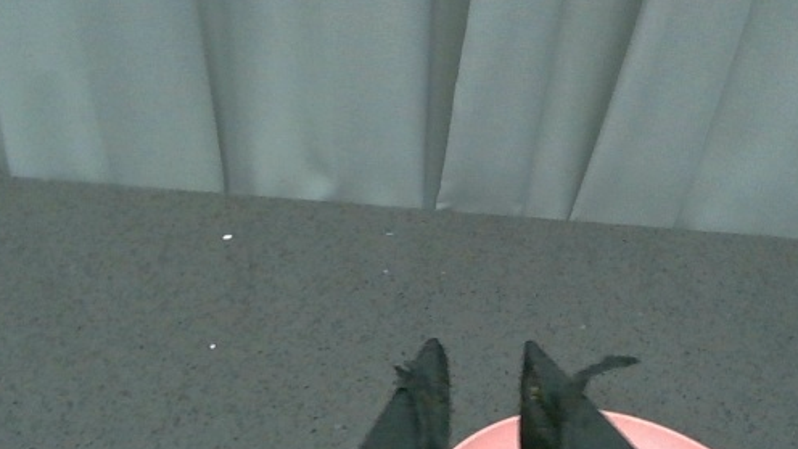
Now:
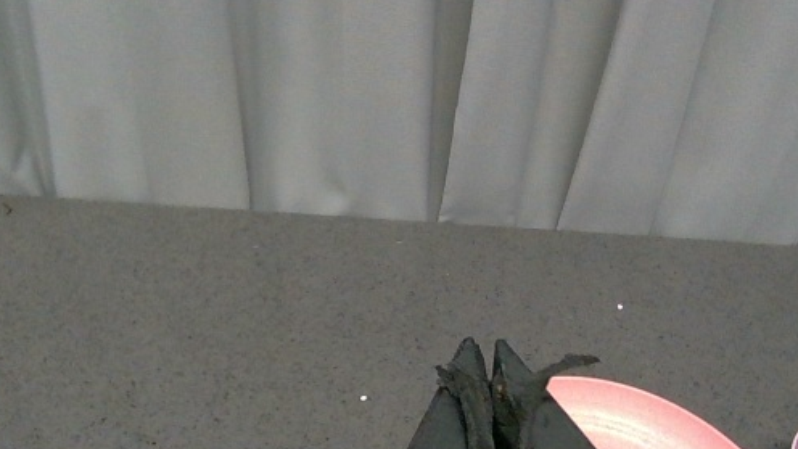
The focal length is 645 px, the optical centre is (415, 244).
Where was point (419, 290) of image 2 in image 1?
[409, 292]
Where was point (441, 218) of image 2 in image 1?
[439, 205]
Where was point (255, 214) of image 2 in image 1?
[229, 198]
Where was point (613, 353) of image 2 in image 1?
[632, 373]
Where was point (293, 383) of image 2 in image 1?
[257, 407]
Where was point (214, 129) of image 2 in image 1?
[181, 102]
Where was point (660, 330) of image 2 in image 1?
[686, 344]
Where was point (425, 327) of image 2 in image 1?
[414, 338]
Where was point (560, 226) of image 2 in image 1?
[574, 215]
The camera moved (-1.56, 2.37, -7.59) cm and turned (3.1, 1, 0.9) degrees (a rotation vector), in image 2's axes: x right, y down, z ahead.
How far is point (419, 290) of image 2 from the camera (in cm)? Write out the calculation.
Match in image 1: (409, 292)
Lens distortion: small
Corrected for the turn = (409, 292) rotated by (-3.1, -1, -0.9) degrees = (399, 327)
Shift in y = 327 − 290 = 37 px
Pixels from centre = 327 − 244 = 83 px
Depth = (focal length × move down − pixels from centre × move ahead) ÷ shift = (645 × 2.37 − 83 × (-7.59)) ÷ 37 = (1528.65 − (-629.97)) ÷ 37 = 2158.62 ÷ 37 = 58.3 cm
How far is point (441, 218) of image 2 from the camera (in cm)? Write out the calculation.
Match in image 1: (439, 205)
Lens distortion: small
Corrected for the turn = (439, 205) rotated by (-3.1, -1, -0.9) degrees = (427, 240)
Shift in y = 240 − 218 = 22 px
Pixels from centre = 240 − 244 = -4 px
Depth = (focal length × move down − pixels from centre × move ahead) ÷ shift = (645 × 2.37 − (-4) × (-7.59)) ÷ 22 = (1528.65 − 30.36) ÷ 22 = 1498.29 ÷ 22 = 68.1 cm
